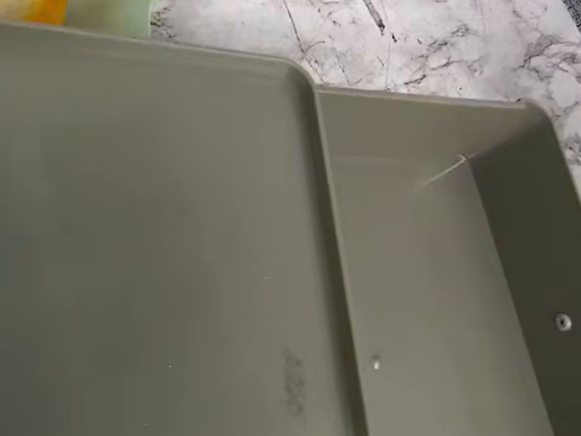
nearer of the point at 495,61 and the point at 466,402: the point at 466,402
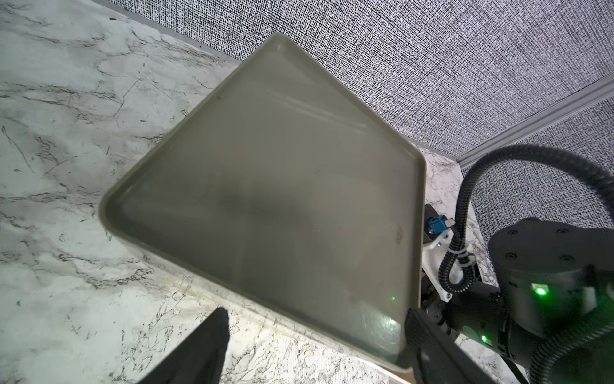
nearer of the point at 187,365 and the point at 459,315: the point at 187,365
